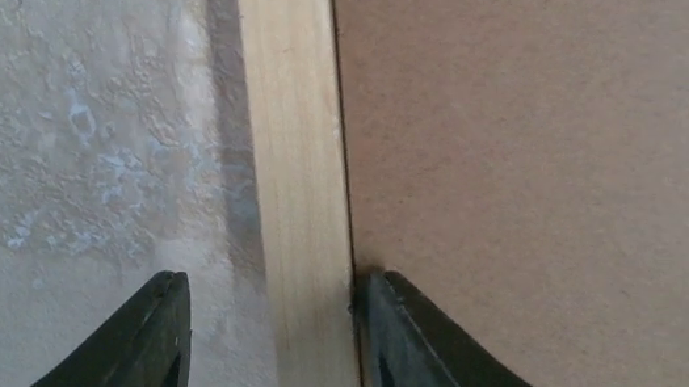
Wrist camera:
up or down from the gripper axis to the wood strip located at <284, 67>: Up
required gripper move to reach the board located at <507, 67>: Right 39 mm; up 42 mm; forward 12 mm
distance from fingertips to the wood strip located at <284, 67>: 44 mm
